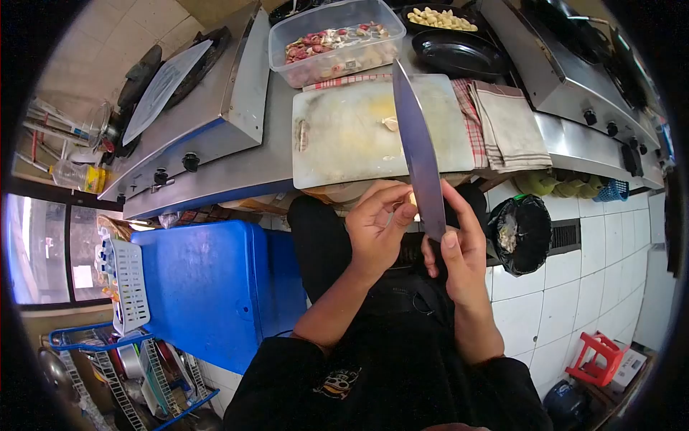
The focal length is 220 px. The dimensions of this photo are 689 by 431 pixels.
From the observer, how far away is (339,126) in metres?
0.401

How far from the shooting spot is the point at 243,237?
592 mm

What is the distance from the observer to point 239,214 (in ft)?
3.256

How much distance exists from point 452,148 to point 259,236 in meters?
0.599

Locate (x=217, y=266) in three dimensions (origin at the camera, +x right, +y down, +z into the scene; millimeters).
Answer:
(-400, 137, 607)

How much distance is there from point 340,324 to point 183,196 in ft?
1.933

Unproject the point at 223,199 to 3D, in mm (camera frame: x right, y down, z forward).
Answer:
(-359, -72, 587)

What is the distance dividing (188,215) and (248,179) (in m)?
0.400

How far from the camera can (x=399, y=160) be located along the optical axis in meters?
0.377

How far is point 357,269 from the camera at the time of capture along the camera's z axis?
28.0 cm

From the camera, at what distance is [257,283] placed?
24.53 inches

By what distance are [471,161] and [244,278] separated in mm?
634

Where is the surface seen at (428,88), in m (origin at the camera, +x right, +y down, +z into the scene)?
(0.173, -0.275, 0.367)

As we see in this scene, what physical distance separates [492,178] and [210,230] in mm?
859

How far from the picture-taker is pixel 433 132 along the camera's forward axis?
36.4 centimetres

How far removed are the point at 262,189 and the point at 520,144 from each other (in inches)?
26.11

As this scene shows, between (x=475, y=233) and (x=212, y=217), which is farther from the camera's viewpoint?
(x=212, y=217)

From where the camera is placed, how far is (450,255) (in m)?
0.204

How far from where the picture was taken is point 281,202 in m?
0.744
